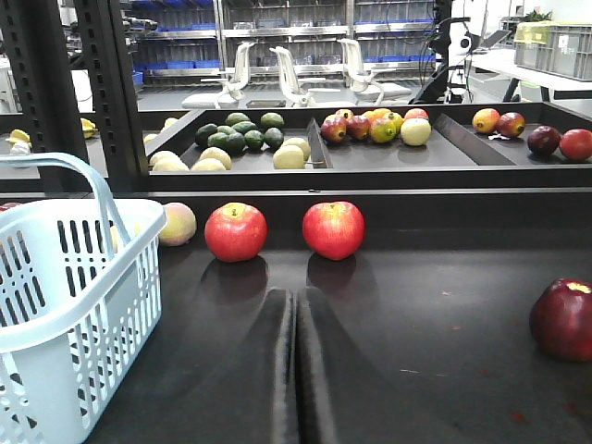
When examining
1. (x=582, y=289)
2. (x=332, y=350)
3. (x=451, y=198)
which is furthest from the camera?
(x=451, y=198)

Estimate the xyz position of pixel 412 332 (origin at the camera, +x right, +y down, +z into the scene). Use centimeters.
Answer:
(14.4, 15.1, 55.6)

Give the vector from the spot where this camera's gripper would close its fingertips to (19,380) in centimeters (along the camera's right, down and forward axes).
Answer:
(-21.4, 10.6, 24.3)

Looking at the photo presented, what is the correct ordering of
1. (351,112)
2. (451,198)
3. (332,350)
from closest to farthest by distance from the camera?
(332,350), (451,198), (351,112)

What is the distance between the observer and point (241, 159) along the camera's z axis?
1.26 meters

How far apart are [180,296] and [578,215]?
682mm

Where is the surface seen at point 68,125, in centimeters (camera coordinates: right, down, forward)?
(-42.1, -15.6, 87.1)

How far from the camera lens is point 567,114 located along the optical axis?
134.7 cm

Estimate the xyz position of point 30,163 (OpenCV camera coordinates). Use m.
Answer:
(-0.230, -0.039, 0.406)

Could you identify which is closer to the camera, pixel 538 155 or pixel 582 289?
pixel 582 289

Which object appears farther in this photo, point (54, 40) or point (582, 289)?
point (54, 40)

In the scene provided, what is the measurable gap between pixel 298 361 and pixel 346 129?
1346 millimetres

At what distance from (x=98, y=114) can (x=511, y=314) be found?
2.375ft

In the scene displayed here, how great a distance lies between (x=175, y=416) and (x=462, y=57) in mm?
2327

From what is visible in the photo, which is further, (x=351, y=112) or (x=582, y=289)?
(x=351, y=112)

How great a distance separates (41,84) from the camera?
2.680 feet

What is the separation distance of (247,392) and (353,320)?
1.745 feet

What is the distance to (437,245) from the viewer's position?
0.77 m

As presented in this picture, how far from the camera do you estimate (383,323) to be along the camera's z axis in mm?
576

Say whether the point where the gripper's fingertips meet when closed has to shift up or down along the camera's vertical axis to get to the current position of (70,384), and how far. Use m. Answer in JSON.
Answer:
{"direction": "down", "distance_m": 0.117}

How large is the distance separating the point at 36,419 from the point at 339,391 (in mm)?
405

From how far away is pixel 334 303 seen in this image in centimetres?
62.1

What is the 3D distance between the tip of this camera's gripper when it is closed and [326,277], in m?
0.57

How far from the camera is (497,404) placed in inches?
17.62

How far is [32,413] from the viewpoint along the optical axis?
377 mm

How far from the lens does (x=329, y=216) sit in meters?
0.71

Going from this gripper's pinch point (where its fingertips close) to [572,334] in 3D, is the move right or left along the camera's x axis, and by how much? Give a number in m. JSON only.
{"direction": "right", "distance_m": 0.285}
